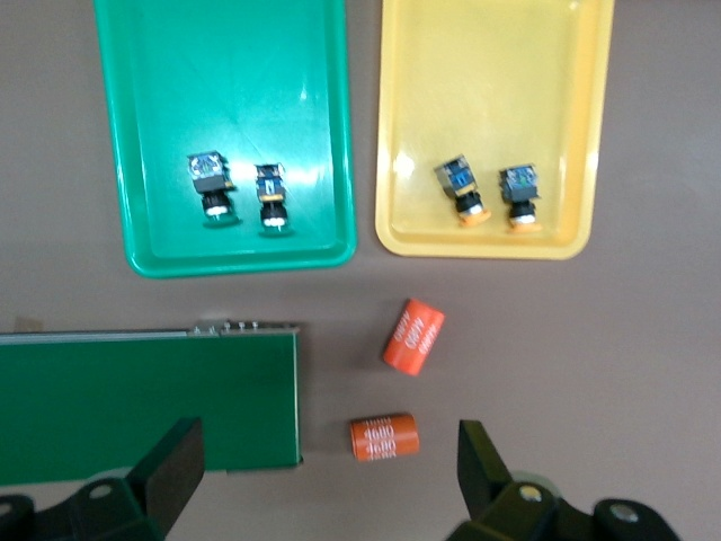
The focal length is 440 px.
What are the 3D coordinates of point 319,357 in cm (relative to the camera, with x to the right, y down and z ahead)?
(-5.4, 10.5, 53.6)

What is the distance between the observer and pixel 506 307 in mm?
556

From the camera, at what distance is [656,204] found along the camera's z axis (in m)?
0.561

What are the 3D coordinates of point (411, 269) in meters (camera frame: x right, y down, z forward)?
(0.059, -0.003, 0.535)

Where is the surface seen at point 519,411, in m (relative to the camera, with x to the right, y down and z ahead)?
(0.208, 0.185, 0.576)

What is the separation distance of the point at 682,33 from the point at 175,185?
640 millimetres

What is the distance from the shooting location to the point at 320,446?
55.1cm

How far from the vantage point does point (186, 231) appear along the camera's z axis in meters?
0.497

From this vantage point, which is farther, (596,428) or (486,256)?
(596,428)

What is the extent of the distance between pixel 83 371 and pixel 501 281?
1.571 feet

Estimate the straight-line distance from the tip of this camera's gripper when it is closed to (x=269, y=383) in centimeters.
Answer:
31.8

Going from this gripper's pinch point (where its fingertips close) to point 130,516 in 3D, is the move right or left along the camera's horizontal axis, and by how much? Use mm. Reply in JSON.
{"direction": "left", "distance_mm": 41}

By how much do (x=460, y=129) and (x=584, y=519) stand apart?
48.0cm

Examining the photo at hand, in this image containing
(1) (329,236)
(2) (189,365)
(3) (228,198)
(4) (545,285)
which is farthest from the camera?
(4) (545,285)

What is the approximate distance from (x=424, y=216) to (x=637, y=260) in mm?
293

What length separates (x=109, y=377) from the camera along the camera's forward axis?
0.439 m

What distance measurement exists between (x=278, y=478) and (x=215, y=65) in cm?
49.8

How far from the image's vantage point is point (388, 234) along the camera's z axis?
0.501 m

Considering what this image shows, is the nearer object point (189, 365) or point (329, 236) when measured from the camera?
point (189, 365)

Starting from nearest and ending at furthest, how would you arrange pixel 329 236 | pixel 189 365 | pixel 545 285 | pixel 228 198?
pixel 189 365
pixel 228 198
pixel 329 236
pixel 545 285

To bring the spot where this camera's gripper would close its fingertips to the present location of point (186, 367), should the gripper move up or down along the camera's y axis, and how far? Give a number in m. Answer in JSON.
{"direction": "down", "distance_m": 0.039}

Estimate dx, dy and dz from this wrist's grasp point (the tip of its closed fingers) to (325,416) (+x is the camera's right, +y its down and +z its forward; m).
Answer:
(-0.037, 0.121, 0.383)

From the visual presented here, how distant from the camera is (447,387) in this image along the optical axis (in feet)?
1.842

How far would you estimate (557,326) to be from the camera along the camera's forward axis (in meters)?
0.566

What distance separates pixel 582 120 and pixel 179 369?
21.14 inches

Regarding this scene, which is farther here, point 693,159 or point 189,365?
point 693,159

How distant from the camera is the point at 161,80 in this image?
1.555 ft
